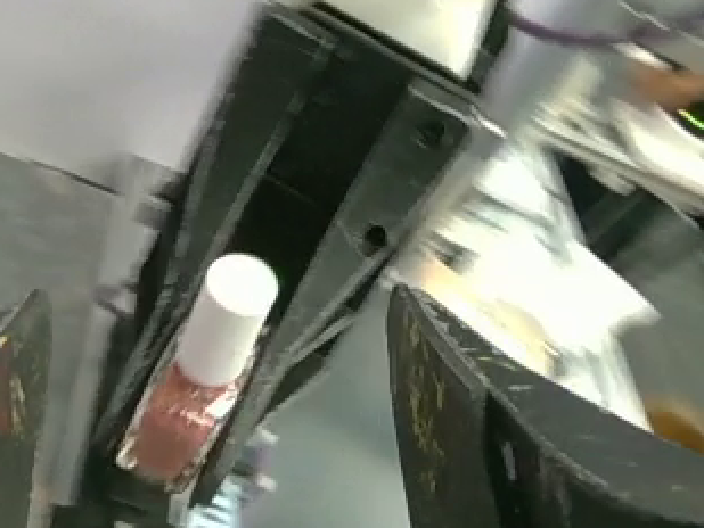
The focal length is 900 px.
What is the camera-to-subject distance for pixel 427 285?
84.8 cm

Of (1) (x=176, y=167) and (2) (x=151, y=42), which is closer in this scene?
(2) (x=151, y=42)

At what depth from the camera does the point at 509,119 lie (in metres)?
0.834

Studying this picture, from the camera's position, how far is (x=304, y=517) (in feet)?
2.217

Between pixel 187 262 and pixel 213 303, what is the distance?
0.054 m

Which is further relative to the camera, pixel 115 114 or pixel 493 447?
pixel 115 114

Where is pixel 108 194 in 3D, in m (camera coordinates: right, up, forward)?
(-0.223, 0.063, 0.794)

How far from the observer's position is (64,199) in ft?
2.493

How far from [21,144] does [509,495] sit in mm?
815

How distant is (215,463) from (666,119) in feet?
4.413

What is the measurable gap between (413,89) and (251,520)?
483 mm

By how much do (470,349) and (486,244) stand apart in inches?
29.63

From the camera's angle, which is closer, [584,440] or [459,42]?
[584,440]

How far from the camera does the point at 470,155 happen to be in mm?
240

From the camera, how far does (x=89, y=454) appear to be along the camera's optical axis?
0.601 m

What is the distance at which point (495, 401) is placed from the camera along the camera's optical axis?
0.329ft

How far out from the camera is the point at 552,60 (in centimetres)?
78.4

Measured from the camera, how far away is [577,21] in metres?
0.769

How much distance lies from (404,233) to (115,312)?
508 millimetres

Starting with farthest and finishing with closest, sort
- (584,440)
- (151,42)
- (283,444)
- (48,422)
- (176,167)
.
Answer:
(176,167) → (151,42) → (283,444) → (48,422) → (584,440)

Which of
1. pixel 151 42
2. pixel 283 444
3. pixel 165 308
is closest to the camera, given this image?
pixel 165 308

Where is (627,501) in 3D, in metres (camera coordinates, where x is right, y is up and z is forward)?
(0.019, -0.017, 0.068)

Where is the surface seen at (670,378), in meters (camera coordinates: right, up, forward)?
(0.884, -0.317, 2.673)
